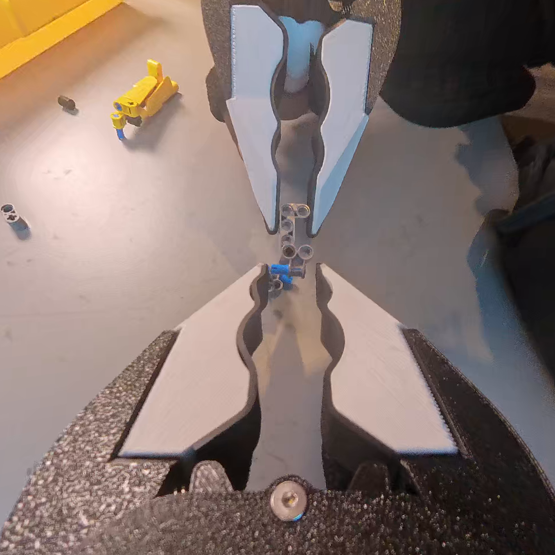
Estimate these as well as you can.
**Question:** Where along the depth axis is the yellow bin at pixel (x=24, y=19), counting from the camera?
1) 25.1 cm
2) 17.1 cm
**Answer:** 1

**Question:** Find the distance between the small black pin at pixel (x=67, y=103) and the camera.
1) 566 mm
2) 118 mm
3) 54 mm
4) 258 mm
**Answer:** 4

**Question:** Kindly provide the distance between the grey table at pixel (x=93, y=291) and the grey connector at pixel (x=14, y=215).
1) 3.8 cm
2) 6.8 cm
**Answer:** 2

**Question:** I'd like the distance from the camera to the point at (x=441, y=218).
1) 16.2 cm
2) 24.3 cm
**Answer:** 2

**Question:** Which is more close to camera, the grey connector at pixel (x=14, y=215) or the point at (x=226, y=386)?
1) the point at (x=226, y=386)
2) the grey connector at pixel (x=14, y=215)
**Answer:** 1

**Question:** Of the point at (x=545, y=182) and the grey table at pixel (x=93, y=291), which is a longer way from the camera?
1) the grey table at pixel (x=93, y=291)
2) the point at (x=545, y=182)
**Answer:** 2

